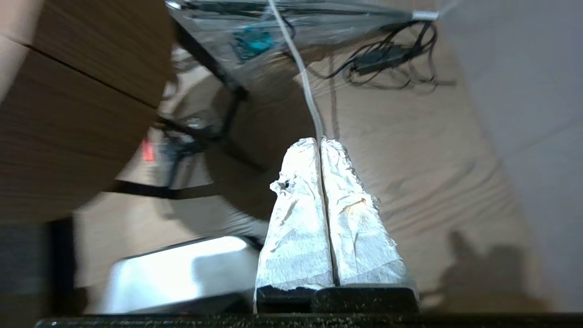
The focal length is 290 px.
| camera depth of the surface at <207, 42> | 660 millimeters |
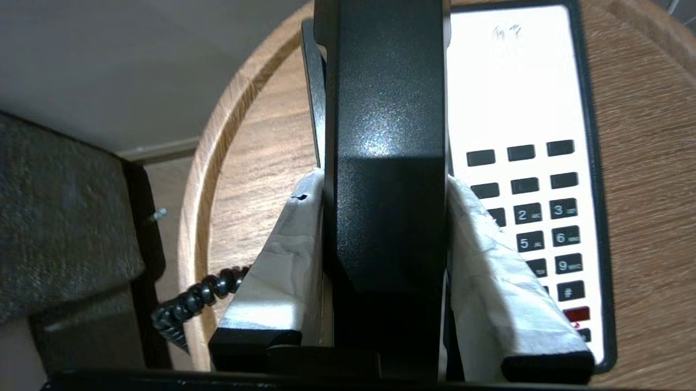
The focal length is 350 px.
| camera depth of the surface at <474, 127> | 211 millimeters |
